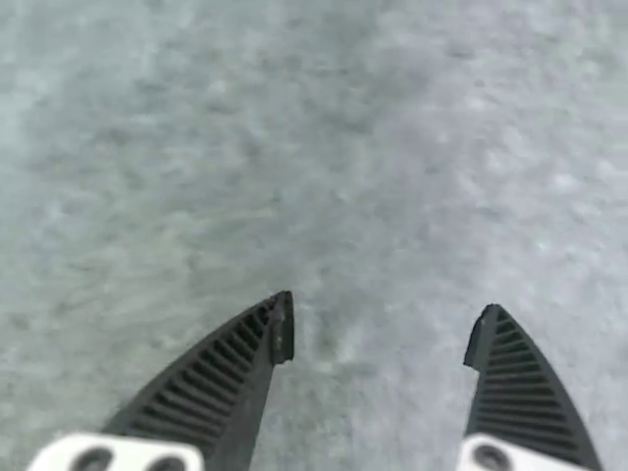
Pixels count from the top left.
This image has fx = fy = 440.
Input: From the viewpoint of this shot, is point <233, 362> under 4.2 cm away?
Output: nope
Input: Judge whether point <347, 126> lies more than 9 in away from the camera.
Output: nope
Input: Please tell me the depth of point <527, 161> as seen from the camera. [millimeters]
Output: 173
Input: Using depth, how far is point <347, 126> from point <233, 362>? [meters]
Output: 0.092
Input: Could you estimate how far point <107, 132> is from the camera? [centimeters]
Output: 13.6
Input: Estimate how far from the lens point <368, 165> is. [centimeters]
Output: 15.6
